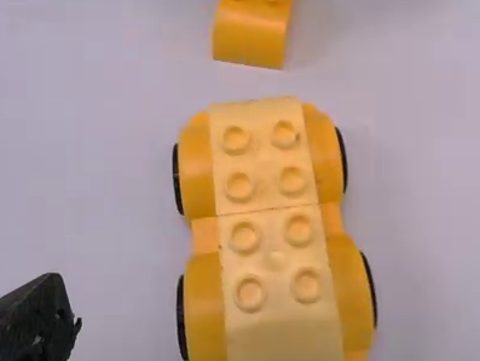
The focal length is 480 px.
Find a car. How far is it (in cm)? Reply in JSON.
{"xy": [273, 245], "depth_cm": 14.1}
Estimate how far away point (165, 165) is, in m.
0.19
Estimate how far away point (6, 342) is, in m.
0.07
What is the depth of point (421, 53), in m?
0.23
